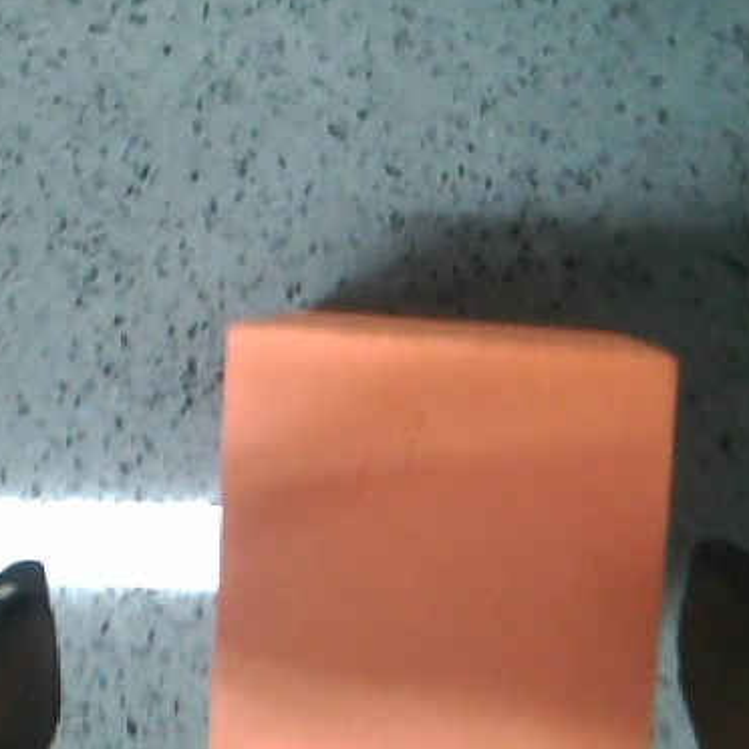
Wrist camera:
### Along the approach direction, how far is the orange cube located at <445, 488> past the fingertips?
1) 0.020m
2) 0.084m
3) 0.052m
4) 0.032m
1

